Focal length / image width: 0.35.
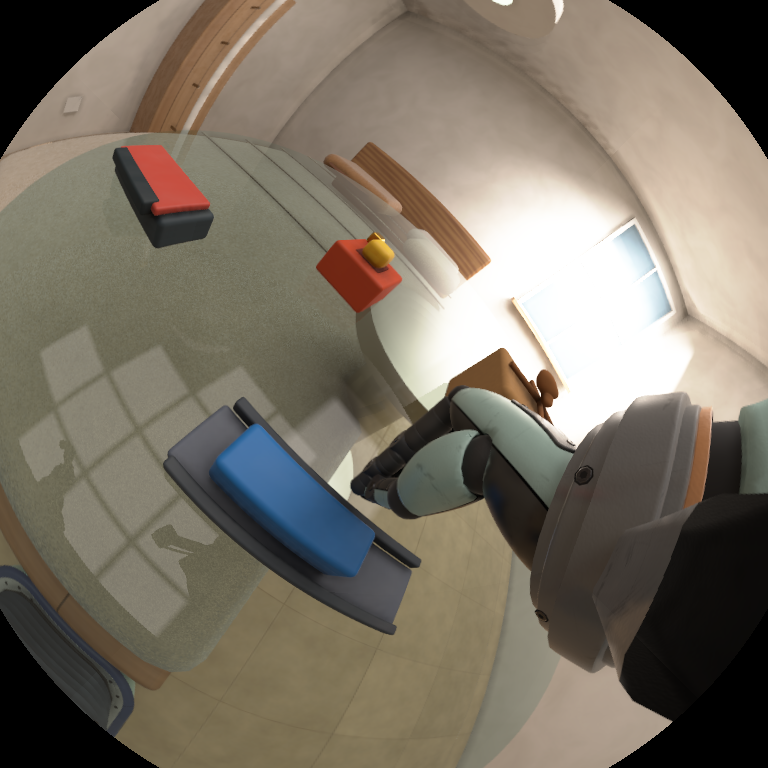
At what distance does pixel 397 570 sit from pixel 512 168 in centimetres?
292.8

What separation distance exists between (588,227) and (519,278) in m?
0.947

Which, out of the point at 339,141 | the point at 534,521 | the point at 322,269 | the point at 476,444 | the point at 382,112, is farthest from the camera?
the point at 339,141

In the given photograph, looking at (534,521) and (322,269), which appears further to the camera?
(322,269)

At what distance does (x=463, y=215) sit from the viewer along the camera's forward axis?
216.2cm

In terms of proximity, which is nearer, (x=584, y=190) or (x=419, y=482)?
(x=419, y=482)

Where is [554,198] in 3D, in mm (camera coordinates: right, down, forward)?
(1603, -1744, 1732)

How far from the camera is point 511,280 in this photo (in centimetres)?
231.2

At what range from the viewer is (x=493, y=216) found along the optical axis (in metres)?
2.063

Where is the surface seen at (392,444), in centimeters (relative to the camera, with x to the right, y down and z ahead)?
(0.4, 3.1, 13.4)

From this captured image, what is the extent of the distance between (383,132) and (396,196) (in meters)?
1.000

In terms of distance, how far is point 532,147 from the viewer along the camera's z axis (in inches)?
60.46

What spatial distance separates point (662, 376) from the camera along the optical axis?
5.053 ft

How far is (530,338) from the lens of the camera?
8.246 feet

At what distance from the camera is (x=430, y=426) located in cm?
12.3

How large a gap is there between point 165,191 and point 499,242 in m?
2.702

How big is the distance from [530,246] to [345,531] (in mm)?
2789

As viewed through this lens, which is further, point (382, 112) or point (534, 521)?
point (382, 112)

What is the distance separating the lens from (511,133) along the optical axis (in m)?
1.531

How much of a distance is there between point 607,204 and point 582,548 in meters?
3.119

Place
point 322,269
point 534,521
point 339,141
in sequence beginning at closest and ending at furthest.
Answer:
point 534,521
point 322,269
point 339,141

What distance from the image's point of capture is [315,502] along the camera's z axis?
119 mm

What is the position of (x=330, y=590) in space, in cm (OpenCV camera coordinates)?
(-3.2, 12.2, 12.4)
